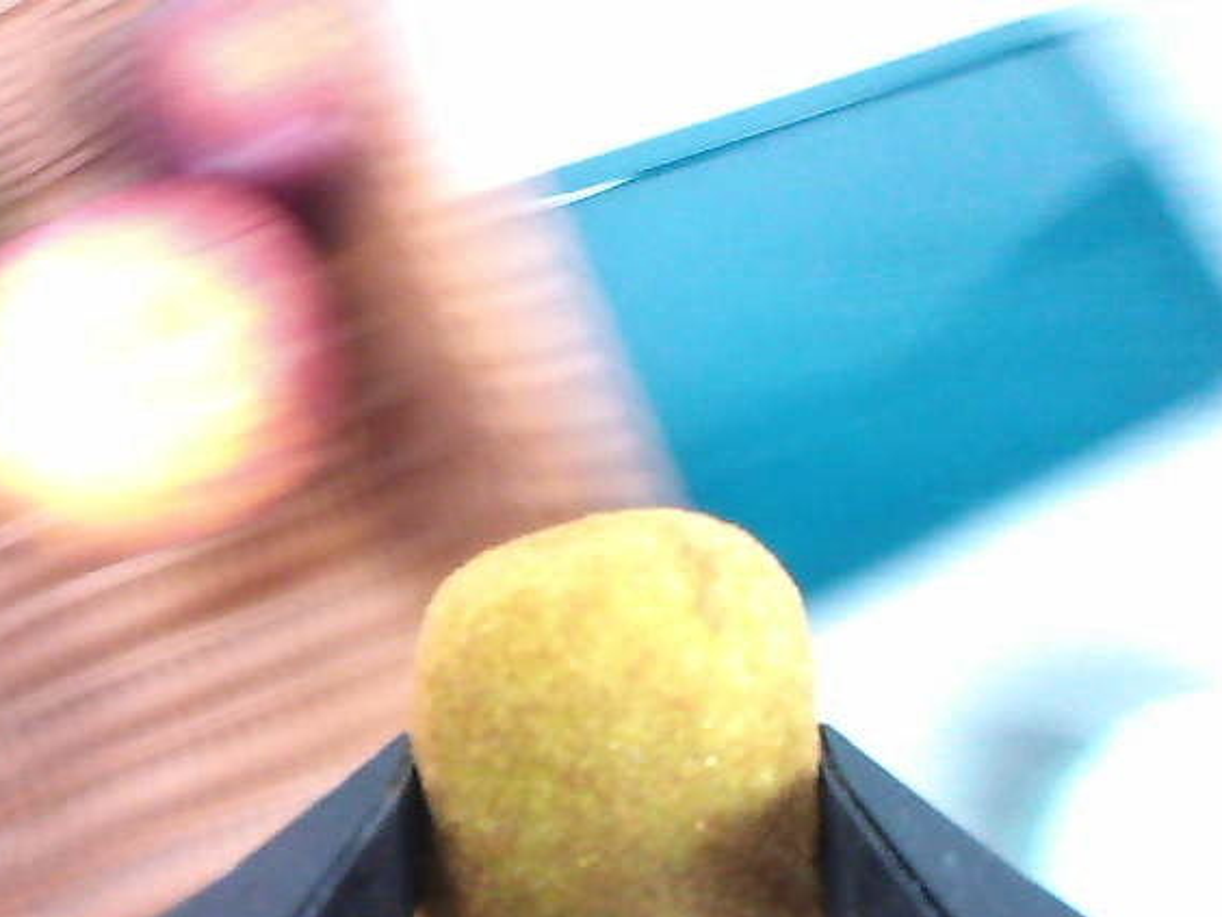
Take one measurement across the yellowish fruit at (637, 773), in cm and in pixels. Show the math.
Actual size ~ 4.4 cm
Opposite edges: (419, 773), (820, 773)
Size in the image = 820 - 419 = 401 px
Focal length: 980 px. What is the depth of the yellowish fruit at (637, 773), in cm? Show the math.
Distance from the camera = focal length * actual size / size in the image = 980 * 4.4 / 401 = 10.8 cm
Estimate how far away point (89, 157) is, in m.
0.252
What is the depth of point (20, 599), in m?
0.245
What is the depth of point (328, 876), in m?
0.088
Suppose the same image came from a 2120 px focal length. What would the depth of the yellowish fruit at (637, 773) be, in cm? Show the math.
Distance from the camera = focal length * actual size / size in the image = 2120 * 4.4 / 401 = 23.3 cm
